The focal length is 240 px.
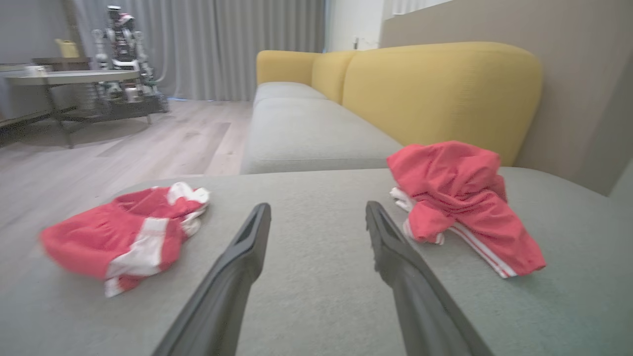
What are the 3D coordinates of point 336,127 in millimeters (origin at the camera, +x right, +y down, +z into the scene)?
(81, -166, 934)

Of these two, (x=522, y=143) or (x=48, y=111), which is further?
(x=48, y=111)

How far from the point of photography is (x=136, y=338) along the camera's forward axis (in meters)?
0.207

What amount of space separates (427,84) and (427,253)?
64.6 cm

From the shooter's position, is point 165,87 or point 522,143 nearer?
point 522,143

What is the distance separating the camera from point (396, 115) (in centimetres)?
95.3

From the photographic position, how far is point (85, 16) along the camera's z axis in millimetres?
2460

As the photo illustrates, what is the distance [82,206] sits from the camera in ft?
3.271

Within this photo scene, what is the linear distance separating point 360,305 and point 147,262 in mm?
217

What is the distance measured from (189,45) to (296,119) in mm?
2993

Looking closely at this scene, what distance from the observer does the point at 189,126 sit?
7.091 feet

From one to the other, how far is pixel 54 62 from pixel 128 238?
2735 millimetres

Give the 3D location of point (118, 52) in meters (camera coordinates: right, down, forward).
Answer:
(-1.797, -1.086, 2.144)

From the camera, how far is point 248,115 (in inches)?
103.60

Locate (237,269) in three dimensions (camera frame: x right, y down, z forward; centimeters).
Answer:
(-2.3, 3.0, 7.3)

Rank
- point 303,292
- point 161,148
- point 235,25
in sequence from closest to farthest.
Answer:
1. point 303,292
2. point 161,148
3. point 235,25

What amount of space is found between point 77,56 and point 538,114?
3357 millimetres

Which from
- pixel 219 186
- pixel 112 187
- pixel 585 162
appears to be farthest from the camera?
pixel 112 187

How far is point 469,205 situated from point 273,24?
11.980ft

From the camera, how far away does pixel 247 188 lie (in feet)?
1.474

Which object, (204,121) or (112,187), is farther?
(204,121)

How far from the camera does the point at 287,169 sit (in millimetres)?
704

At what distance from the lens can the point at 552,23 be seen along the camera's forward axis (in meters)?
0.666
